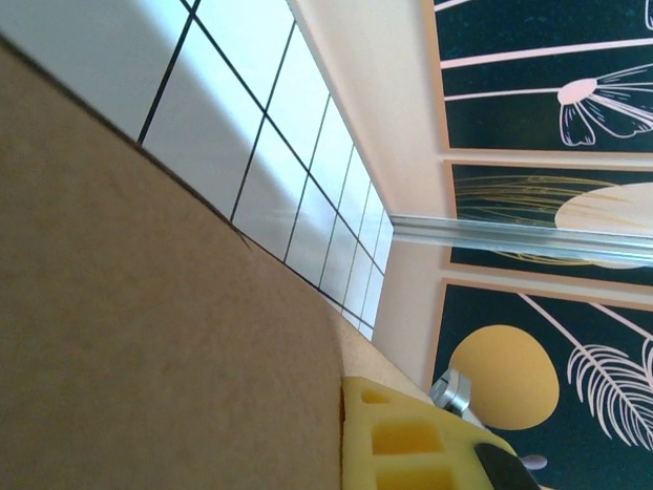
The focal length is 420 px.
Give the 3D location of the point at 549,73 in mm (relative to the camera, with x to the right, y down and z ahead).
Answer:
(224, -172, 416)

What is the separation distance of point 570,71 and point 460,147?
0.180m

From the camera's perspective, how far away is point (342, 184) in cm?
52.2

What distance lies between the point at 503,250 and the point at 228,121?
25.51 inches

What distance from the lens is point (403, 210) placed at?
0.823 m

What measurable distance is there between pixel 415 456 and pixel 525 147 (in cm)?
56.1

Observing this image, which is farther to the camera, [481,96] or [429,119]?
[429,119]

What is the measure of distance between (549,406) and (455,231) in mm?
345

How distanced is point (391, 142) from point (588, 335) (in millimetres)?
477

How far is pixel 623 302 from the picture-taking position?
701 millimetres

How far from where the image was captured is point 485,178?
2.099 ft

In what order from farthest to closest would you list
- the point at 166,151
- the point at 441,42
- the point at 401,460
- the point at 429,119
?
the point at 429,119 > the point at 441,42 > the point at 166,151 > the point at 401,460

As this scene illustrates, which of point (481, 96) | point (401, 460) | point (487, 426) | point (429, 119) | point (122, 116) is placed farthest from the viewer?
point (487, 426)

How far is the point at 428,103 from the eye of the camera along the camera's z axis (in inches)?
19.65

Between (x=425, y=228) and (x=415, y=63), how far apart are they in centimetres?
44.0

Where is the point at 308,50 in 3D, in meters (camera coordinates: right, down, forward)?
(-0.018, -0.186, 0.397)

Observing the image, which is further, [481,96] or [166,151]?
[481,96]

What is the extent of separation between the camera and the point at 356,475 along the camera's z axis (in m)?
0.056

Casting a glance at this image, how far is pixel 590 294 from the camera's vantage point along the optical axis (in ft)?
2.369

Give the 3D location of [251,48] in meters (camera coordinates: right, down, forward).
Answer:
(-0.057, -0.148, 0.313)

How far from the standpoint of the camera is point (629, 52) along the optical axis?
1.228 feet

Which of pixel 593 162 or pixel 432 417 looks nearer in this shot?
pixel 432 417

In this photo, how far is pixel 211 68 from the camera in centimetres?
27.4
